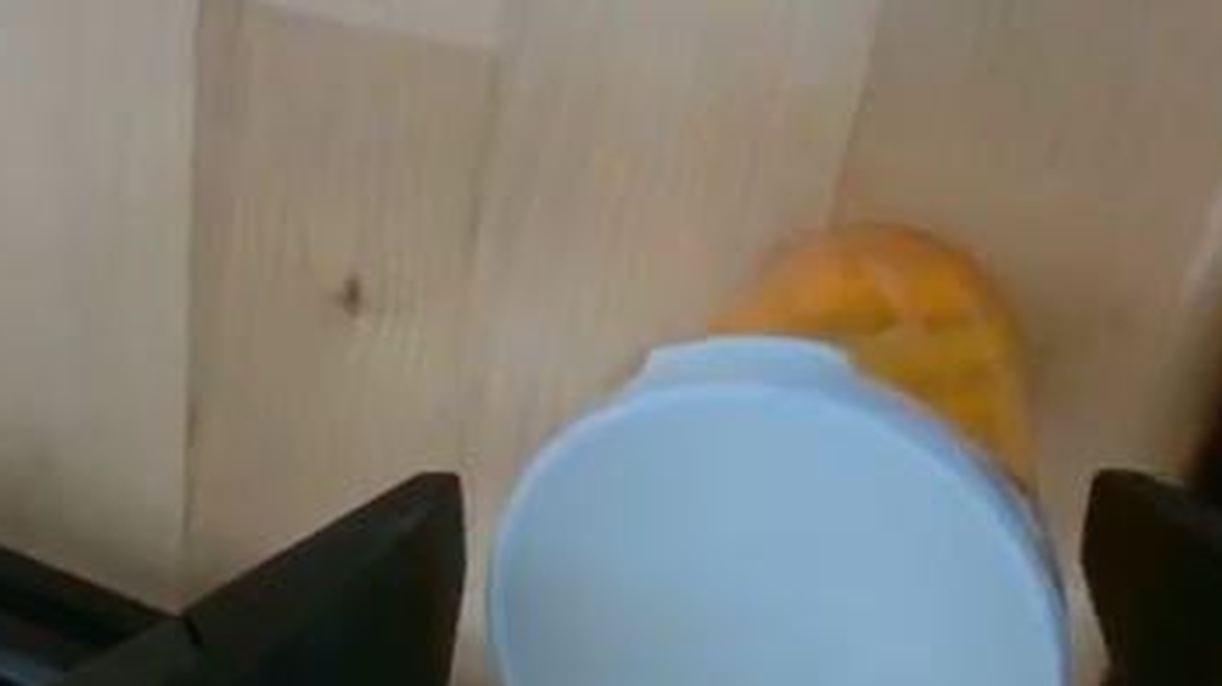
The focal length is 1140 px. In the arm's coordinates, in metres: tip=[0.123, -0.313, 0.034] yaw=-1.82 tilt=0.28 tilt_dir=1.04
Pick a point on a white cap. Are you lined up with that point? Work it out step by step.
White cap: at (779, 600)
Where the gripper would land: (765, 531)
Gap right in the image ≈ 0.006 m
Gap up in the image ≈ 0.007 m (as if seen from straight overhead; perspective puts the point's pixel below the landing spot)
Image right, in the arm's axes = (cos(yaw), sin(yaw)) = (cos(-1.82), sin(-1.82)) = (-0.247, -0.969)
Image up, in the arm's axes = (-sin(yaw), cos(yaw)) = (0.969, -0.247)
Move = gap right * image right + gap up * image up = 0.006 * (-0.247, -0.969) + 0.007 * (0.969, -0.247) = (0.005, -0.008) m
Target = tip + move = (0.123, -0.313) + (0.005, -0.008) = (0.128, -0.321) m
Distance to move = sqrt(0.005^2 + (-0.008)^2) = 0.009 m
Lined up (within 0.02 m)? 0.009 < 0.02, so yes
